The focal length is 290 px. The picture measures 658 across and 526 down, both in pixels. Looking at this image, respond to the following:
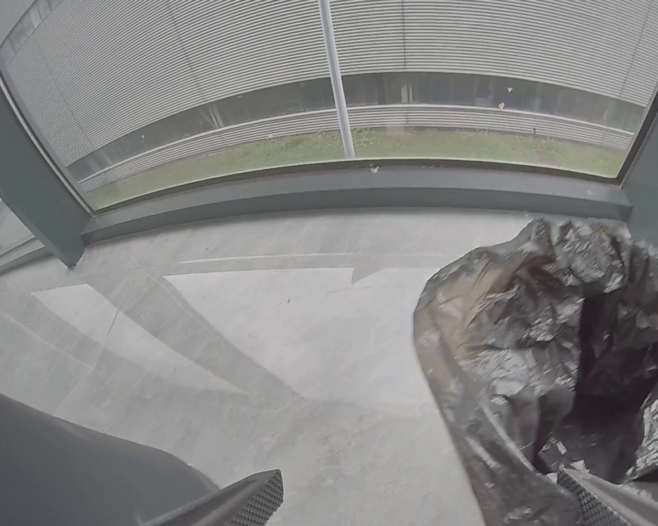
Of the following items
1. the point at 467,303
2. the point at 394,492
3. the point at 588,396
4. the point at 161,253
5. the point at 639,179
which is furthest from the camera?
the point at 161,253

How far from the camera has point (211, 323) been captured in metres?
0.491

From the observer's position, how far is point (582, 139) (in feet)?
1.342

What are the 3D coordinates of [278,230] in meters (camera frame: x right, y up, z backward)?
(-0.098, 0.064, -0.600)

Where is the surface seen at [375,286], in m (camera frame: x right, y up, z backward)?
(0.071, -0.035, -0.452)

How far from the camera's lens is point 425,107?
0.478m

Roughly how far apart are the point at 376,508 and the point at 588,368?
0.864ft

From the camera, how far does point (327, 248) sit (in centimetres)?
53.2

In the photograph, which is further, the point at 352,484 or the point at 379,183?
the point at 379,183

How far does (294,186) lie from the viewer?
608mm

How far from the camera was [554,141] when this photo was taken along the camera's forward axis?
1.434ft

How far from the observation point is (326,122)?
0.549 meters

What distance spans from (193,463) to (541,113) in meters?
0.771

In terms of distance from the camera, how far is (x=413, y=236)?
504 mm

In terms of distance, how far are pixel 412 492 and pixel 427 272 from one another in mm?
319

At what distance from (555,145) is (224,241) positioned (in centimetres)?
66.9

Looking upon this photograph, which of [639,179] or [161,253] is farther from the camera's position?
[161,253]

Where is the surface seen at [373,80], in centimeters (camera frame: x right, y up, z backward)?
(5.7, 30.7, -46.8)

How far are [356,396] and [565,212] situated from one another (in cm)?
51.2

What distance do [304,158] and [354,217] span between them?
6.67 inches

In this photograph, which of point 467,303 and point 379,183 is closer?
point 467,303

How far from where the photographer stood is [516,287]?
132 millimetres

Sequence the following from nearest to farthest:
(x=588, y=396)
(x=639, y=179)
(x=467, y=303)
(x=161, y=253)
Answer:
(x=467, y=303), (x=588, y=396), (x=639, y=179), (x=161, y=253)
